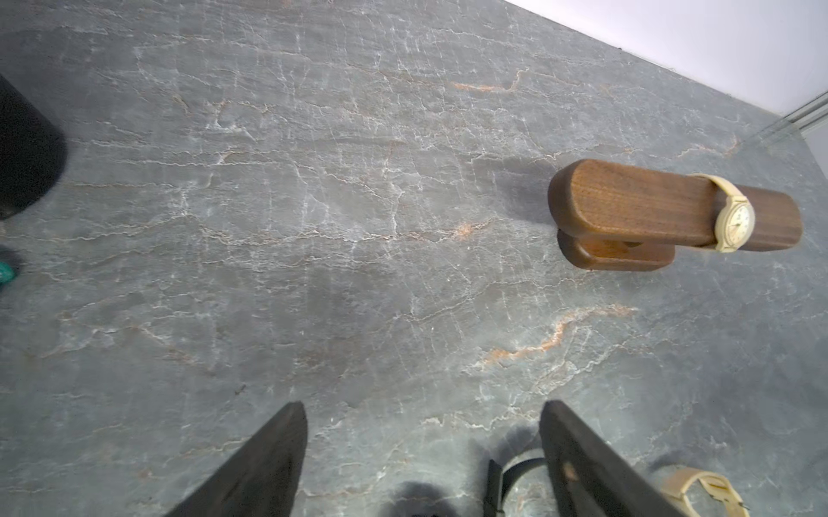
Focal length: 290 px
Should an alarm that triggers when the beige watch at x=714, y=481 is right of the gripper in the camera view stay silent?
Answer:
no
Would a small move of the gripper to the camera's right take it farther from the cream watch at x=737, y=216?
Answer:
no
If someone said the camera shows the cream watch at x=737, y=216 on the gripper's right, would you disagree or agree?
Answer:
agree
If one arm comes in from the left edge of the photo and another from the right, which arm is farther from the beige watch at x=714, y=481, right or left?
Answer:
left
